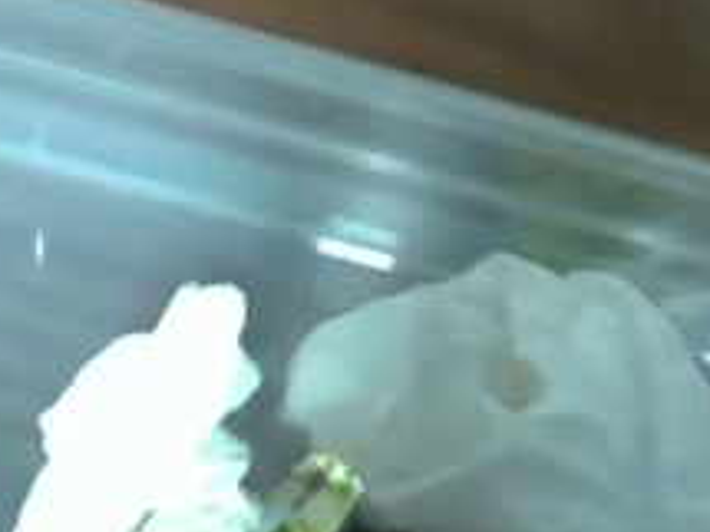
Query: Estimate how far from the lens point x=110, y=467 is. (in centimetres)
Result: 22.8 cm.
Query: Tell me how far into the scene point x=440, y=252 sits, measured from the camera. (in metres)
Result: 0.271 m.
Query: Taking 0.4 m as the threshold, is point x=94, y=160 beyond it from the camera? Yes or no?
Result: No.
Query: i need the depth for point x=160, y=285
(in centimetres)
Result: 27.2 cm.
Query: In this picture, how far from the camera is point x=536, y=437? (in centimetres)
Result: 7.9 cm.
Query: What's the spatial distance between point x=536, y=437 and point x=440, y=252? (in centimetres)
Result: 19.3 cm.
